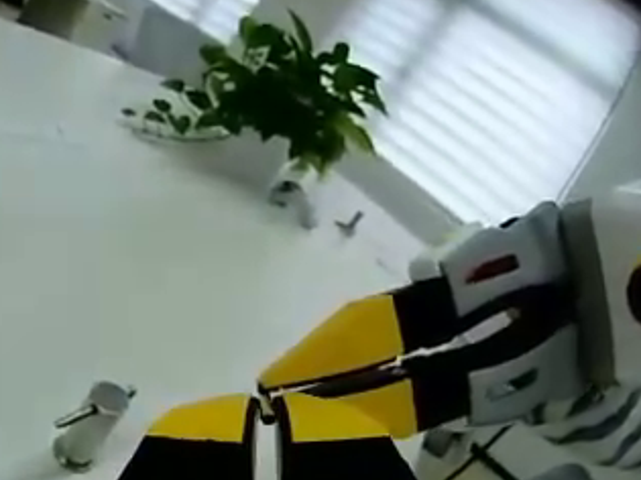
What's the distance from my viewpoint to the point at <163, 365> (cm)? Answer: 31.4 centimeters
Need to know how much deeper the point at <617, 155> is than the point at <230, 281>. In cm, please. Answer: 148.9 centimeters
Work out how far the point at <143, 413> is from the point at <163, 365>. In cm, please. Answer: 5.8 centimeters
which is deeper the point at <143, 413> or the point at <19, 216> Answer: the point at <19, 216>
What distance is there between the point at <617, 155> and the point at <19, 216> (cm)? Answer: 261.4 centimeters
What's the camera depth reading for the point at <456, 304> (cm)? Answer: 14.5 centimeters
Give me the range from the camera to the point at <593, 135>. In cm, please. Answer: 208.1 centimeters
